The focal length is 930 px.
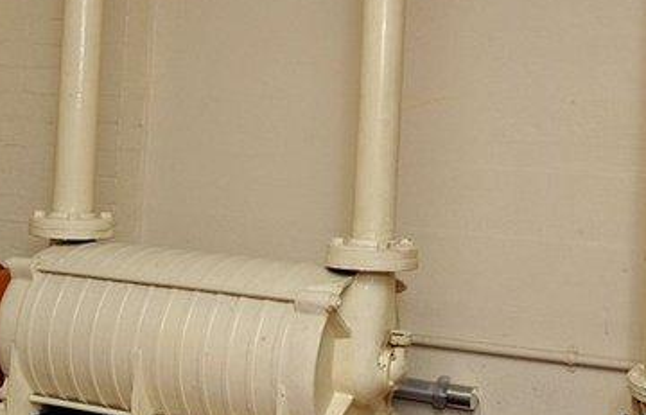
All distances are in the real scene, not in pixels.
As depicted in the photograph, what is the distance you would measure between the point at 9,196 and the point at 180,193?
542 millimetres

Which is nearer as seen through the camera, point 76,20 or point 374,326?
point 374,326

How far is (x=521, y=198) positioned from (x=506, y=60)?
384 millimetres

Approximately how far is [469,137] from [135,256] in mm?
958

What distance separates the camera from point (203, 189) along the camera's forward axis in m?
2.95

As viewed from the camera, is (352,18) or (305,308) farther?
(352,18)

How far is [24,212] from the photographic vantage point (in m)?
3.01

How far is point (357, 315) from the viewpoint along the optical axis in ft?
6.68

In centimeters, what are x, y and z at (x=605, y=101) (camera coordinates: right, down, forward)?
(75, -28, 239)

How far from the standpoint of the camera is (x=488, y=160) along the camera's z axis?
254 cm

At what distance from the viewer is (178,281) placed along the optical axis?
2.14 m

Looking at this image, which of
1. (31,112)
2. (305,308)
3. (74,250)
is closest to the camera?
(305,308)

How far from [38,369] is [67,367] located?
8cm

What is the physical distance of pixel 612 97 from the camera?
2.39 metres

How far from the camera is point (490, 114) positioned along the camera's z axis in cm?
254

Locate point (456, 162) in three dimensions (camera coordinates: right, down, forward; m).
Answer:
(0.38, -0.13, 2.58)

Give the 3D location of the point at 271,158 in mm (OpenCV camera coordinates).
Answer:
(-155, -149, 2848)

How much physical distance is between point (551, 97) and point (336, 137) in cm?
65

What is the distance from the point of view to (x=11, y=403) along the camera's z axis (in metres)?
2.27

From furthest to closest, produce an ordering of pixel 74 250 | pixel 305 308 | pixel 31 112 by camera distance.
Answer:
pixel 31 112, pixel 74 250, pixel 305 308

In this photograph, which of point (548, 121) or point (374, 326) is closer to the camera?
point (374, 326)

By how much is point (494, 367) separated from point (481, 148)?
0.60 meters

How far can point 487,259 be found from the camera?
8.35 ft
